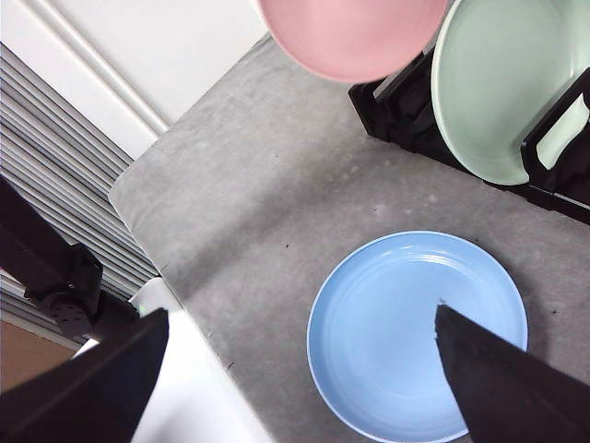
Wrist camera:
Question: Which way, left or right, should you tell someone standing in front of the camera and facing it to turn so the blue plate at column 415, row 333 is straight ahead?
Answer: Left

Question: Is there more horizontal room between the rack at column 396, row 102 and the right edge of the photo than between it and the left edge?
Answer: No

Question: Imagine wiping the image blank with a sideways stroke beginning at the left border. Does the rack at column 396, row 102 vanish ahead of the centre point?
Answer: No

